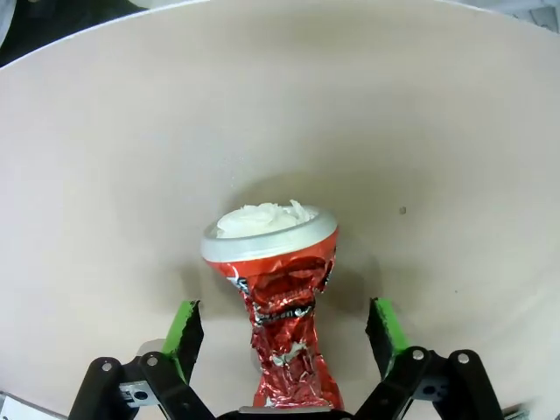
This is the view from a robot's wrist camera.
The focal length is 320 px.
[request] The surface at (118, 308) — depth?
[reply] ~6.5 inches.
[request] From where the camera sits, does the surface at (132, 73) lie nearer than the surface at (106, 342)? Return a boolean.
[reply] True
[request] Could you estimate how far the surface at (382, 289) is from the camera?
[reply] ~6.1 inches.
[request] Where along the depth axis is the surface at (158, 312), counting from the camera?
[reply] ~6.5 inches.
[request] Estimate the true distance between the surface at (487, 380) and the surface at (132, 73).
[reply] ~7.1 inches.
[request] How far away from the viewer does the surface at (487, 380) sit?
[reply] ~2.9 inches.
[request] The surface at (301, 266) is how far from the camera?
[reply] ~4.0 inches.
